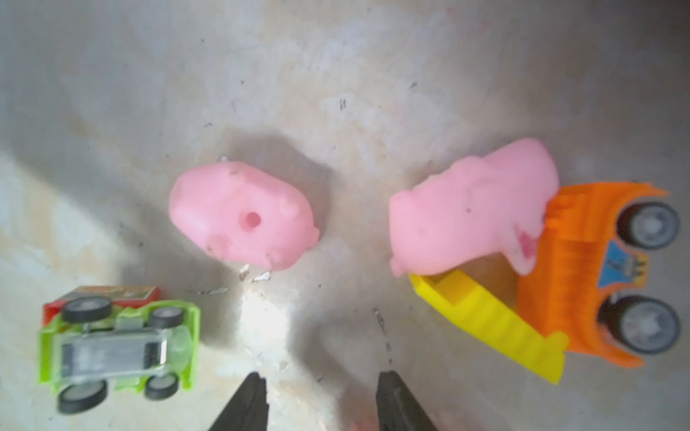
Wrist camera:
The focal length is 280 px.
1. Depth reading at pixel (10, 94)? Roughly is fine.
About 12 cm from the camera.
2. Depth ordering question: the yellow bed located at (493, 325) in front of pixel (418, 378) relative to the camera? Yes or no?
yes
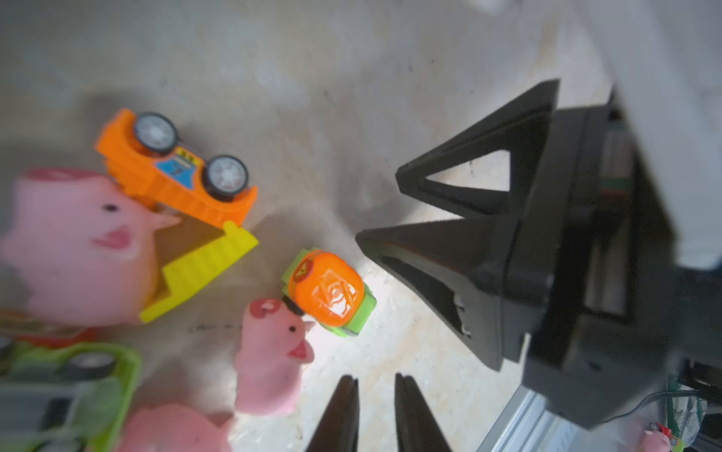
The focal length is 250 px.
3. Depth reading at pixel (290, 231)? Roughly is fine.
About 12 cm from the camera.
4. Depth ordering question: the tabletop located at (352, 97) in front of the orange-topped truck located at (328, 293) relative to the camera? Yes or no?
no
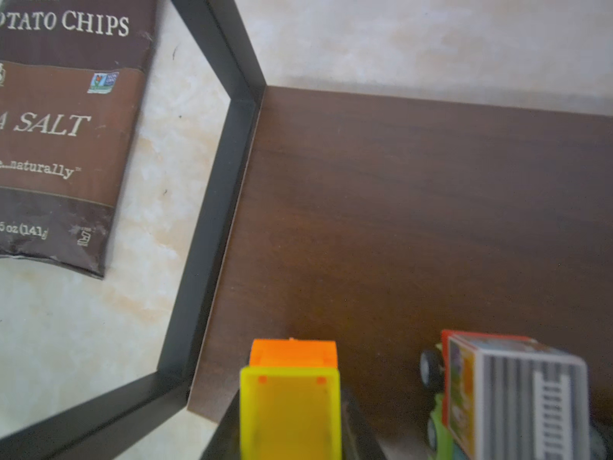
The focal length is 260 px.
5. Depth reading at the grey-topped truck located at (519, 393)? Roughly is fine.
About 7 cm from the camera.
6. Depth ordering question: the yellow-and-orange plastic truck located at (291, 381) in front of the dark brown wooden bottom shelf located at (408, 199) relative to the camera? Yes or no?
yes
